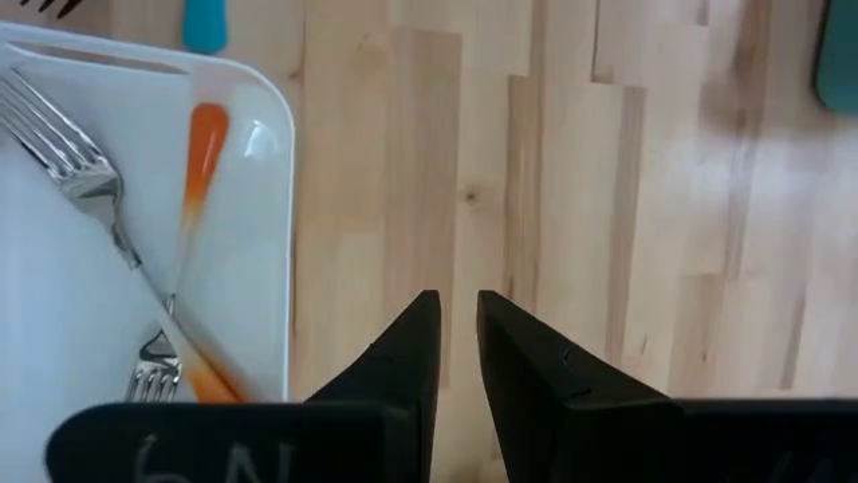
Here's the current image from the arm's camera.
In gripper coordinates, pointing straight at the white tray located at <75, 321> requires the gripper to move down.
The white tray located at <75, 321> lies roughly 21.5cm from the fingertips.
